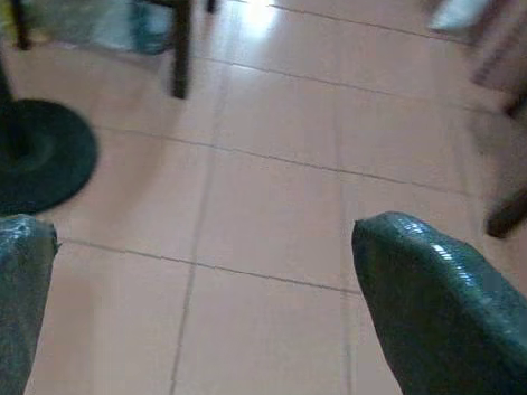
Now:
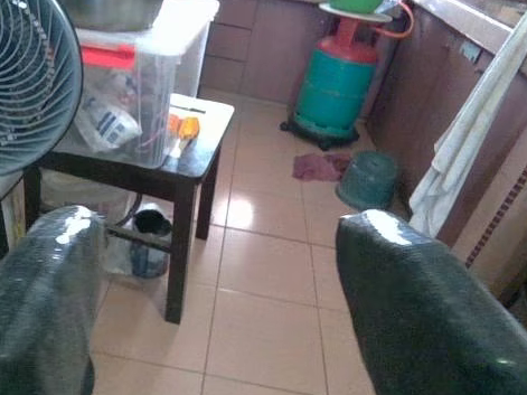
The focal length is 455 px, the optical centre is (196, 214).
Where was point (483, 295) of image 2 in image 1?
on the gripper
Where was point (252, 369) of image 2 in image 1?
[263, 144]
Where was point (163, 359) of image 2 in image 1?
[169, 134]
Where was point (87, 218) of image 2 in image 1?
on the gripper
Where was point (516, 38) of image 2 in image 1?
out of view
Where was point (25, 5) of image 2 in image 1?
out of view
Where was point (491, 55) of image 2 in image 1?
out of view
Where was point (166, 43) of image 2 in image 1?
out of view
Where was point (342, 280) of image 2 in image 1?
on the gripper
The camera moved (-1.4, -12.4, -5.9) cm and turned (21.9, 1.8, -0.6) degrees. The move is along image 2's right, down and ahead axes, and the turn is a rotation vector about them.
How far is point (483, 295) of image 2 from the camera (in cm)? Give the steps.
Match in image 1: it moves with the camera, so can't triangulate
Depth by eye: about 6.6 cm
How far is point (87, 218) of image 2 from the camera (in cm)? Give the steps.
Match in image 1: it moves with the camera, so can't triangulate
Depth by eye: about 9.3 cm
